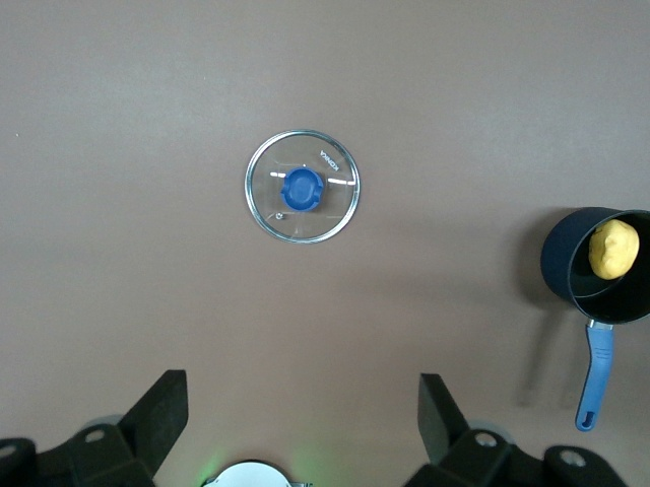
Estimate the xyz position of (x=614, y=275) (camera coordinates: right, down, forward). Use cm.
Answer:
(42.8, 4.1, 58.2)

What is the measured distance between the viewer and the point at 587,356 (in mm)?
674

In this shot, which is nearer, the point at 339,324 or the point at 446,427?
the point at 446,427

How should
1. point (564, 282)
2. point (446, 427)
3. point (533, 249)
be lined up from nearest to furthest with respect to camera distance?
point (446, 427)
point (564, 282)
point (533, 249)

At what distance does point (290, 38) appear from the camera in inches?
21.82

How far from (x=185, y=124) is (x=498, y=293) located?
556mm

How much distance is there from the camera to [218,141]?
0.581 meters

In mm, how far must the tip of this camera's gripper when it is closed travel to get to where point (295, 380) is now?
529

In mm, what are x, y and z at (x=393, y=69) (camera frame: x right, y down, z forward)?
(95, -259, 568)

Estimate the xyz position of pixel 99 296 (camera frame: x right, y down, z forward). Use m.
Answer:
(-0.366, 0.078, 0.624)

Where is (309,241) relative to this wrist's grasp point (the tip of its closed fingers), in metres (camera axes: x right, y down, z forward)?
(-0.019, -0.071, 0.451)

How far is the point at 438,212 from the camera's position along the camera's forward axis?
614 millimetres

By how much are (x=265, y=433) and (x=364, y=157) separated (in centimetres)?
49.8

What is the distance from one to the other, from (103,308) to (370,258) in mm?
436

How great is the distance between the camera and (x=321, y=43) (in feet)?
1.828

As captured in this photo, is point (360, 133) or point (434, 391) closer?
point (434, 391)

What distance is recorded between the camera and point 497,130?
0.590m

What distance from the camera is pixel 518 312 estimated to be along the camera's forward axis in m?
0.652

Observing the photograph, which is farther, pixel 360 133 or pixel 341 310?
pixel 341 310

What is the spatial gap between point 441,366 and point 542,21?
1.809 ft

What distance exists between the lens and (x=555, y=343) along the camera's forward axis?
26.23 inches

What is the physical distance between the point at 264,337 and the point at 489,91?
515 mm

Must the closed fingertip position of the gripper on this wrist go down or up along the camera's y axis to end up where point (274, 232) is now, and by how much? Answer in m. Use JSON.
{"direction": "up", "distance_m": 0.085}

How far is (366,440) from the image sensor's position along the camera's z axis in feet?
2.276

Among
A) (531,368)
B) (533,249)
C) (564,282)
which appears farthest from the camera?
(531,368)

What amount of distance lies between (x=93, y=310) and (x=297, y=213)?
1.195 feet

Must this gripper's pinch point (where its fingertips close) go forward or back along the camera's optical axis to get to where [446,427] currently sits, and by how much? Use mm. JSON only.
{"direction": "back", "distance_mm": 49}
